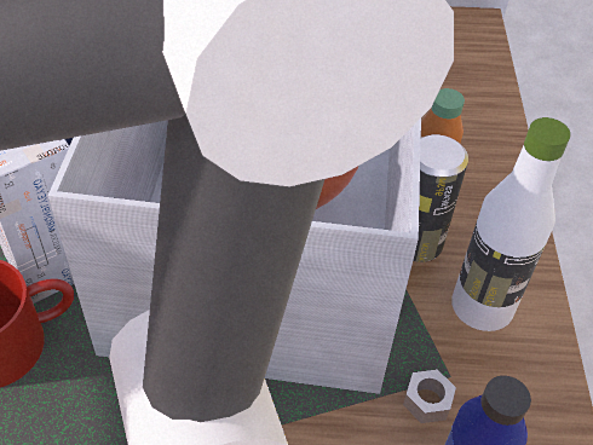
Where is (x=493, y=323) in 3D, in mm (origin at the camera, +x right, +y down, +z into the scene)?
(183, 94, 741)

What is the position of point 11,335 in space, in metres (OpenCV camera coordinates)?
(-0.240, 0.095, 0.654)

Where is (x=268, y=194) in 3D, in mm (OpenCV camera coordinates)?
(-12, -12, 320)

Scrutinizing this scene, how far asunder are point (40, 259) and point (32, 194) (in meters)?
0.08

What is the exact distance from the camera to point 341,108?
27.4 cm

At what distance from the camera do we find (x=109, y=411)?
681mm

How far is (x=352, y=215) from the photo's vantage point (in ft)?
2.73

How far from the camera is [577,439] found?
68.4 cm

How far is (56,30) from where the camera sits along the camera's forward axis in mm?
273

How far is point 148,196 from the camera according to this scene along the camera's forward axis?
32.35 inches

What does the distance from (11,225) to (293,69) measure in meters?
0.48

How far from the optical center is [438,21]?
0.26 meters

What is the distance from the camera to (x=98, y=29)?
0.887ft

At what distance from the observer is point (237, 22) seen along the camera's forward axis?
0.23 meters
